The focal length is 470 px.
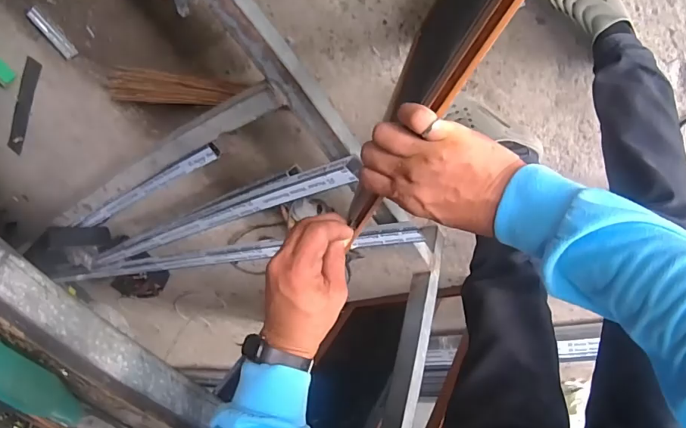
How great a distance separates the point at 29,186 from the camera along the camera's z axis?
161.0 cm

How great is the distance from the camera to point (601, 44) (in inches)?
25.54

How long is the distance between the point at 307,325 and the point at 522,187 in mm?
232

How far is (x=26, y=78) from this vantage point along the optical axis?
3.727 ft

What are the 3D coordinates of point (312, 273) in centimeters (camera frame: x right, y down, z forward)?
(-2.7, 5.3, 41.7)

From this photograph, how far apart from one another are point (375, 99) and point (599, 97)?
48.9 centimetres

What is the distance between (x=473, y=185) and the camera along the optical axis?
1.149 feet

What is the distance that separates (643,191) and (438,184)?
333 millimetres

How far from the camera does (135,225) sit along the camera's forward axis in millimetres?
1591

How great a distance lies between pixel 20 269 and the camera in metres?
0.37

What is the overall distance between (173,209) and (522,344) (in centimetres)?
126.3

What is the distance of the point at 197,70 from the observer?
1039 mm

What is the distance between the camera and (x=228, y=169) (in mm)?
1322

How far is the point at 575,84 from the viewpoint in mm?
821

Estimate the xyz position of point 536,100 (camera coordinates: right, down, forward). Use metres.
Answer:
(0.392, -0.242, 0.882)

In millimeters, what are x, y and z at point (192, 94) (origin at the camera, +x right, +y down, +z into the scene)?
(-364, -301, 1081)
